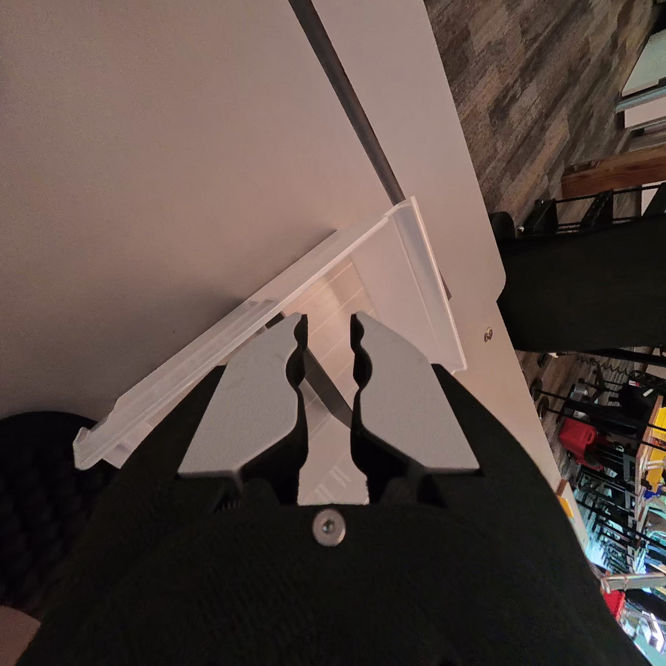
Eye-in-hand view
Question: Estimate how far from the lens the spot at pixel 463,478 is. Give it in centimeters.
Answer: 6 centimeters.

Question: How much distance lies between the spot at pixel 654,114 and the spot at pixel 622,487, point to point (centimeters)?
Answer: 449 centimeters.

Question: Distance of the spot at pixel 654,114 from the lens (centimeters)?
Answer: 257 centimeters.

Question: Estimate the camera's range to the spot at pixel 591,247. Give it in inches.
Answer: 23 inches.

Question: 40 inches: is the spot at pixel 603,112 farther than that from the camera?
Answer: Yes.

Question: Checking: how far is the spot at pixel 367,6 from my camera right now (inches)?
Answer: 11 inches.

